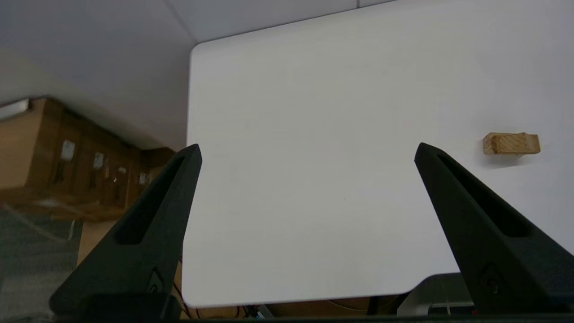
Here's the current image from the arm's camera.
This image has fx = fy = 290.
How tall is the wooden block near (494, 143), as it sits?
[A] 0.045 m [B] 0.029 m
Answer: [A] 0.045 m
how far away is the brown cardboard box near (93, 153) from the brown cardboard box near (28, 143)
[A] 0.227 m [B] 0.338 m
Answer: [A] 0.227 m
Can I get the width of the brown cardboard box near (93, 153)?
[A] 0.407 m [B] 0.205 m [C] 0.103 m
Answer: [C] 0.103 m
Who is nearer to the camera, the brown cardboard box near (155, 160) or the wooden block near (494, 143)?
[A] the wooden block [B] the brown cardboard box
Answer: [A] the wooden block
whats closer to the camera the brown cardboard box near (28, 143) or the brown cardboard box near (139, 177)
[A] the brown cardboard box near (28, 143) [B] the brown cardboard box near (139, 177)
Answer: [A] the brown cardboard box near (28, 143)
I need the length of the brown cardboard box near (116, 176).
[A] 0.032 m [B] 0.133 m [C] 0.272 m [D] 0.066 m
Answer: [C] 0.272 m
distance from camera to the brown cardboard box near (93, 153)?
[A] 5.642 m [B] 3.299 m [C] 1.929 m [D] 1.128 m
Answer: [D] 1.128 m
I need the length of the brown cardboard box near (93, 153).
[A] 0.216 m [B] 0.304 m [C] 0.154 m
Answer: [B] 0.304 m
